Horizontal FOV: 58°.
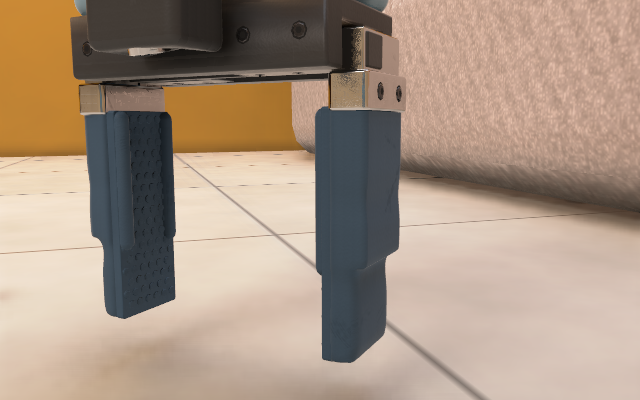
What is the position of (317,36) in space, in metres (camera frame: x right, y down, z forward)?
(-0.001, -0.042, 0.149)

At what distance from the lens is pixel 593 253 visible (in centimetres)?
38.1

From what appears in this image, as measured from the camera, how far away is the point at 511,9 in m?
0.587

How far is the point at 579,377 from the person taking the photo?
7.82 inches

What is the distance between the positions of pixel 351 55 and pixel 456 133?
57.1 centimetres

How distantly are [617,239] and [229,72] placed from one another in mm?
362

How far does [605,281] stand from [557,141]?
251 millimetres

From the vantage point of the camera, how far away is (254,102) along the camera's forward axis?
5.551ft

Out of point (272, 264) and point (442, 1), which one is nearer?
point (272, 264)

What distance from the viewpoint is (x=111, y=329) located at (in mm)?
248

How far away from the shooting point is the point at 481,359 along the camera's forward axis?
0.214 meters

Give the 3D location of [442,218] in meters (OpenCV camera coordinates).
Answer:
(0.111, 0.017, 0.522)

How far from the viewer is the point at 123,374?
20.4 centimetres

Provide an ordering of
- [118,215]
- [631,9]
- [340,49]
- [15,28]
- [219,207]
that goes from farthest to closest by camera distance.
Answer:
[15,28] → [219,207] → [631,9] → [118,215] → [340,49]

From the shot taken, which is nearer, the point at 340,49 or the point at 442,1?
the point at 340,49

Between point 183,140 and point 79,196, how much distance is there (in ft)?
3.173

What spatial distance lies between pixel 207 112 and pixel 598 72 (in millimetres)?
1306

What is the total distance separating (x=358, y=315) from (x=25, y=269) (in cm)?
26.4

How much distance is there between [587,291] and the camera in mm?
298

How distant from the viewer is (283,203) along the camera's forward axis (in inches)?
24.58

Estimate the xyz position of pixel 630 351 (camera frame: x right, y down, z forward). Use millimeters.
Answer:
(119, 58, 220)

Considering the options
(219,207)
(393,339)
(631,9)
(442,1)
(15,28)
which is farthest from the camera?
(15,28)

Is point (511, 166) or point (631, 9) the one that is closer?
point (631, 9)
